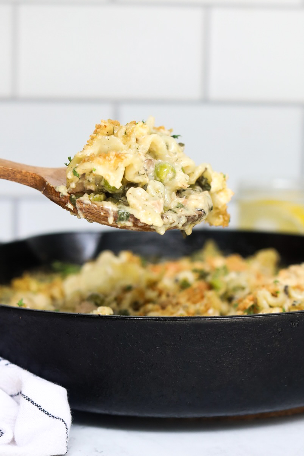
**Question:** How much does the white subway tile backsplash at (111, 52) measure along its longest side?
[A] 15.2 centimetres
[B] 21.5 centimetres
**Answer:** [A]

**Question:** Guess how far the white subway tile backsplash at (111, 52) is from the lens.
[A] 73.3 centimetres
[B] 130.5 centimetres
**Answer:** [A]

